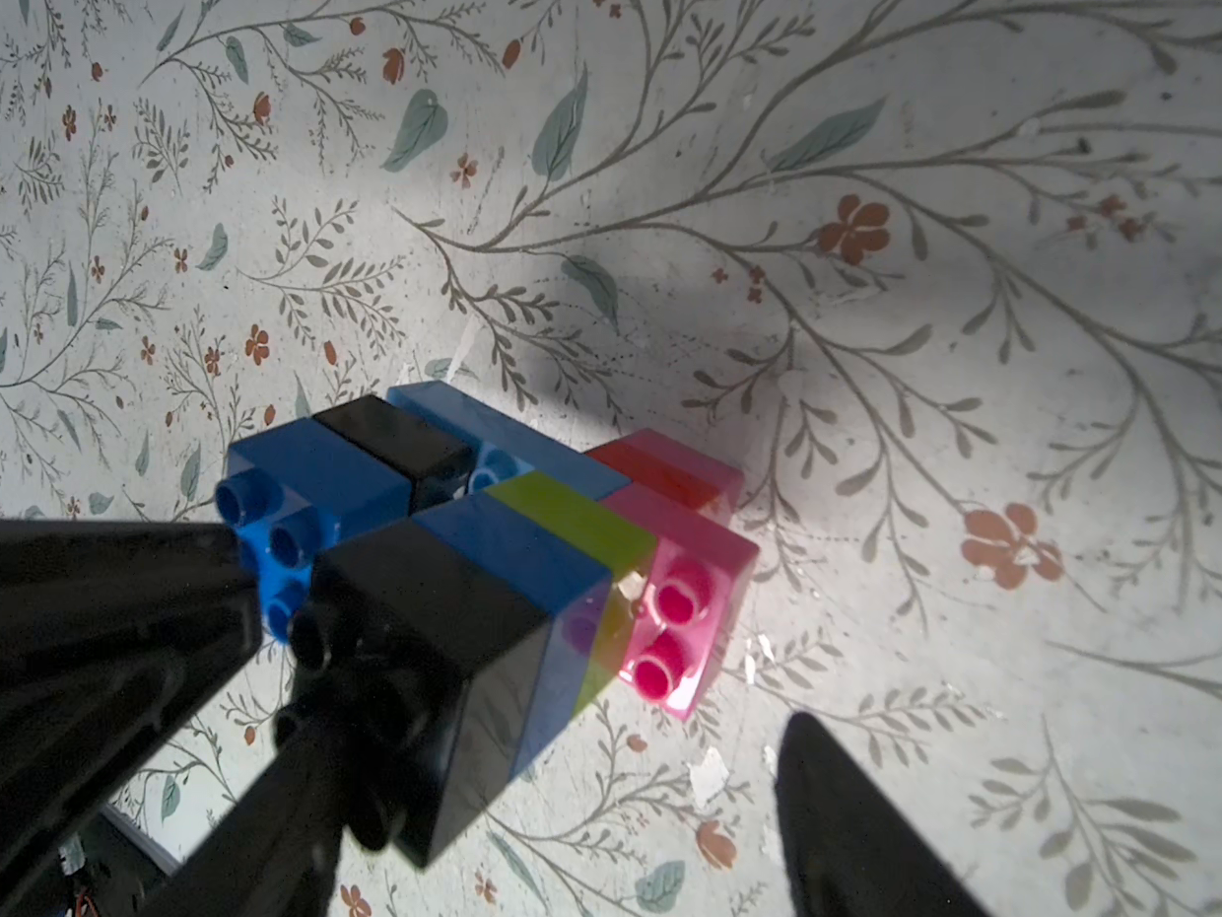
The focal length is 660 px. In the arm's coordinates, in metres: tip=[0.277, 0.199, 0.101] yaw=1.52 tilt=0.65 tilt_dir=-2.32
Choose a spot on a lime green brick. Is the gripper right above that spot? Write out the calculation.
Lime green brick: at (591, 527)
Spot straight below the gripper: (679, 637)
Error right in the picture ≈ -0.014 m
Error up in the picture ≈ 0.020 m
Picture right, in the arm's axes = (cos(yaw), sin(yaw)) = (cos(1.52), sin(1.52)) = (0.051, 0.999)
Picture up, in the arm's axes = (-sin(yaw), cos(yaw)) = (-0.999, 0.051)
Move = error right · picture right + error up · picture up = -0.014 · (0.051, 0.999) + 0.020 · (-0.999, 0.051) = (-0.021, -0.013) m
Goal = tip + move = (0.277, 0.199) + (-0.021, -0.013) = (0.256, 0.186) m
Length of the move = √((-0.021)² + (-0.013)²) = 0.025 m
Lined up (within 0.02 m)? 0.025 ≥ 0.02, so no
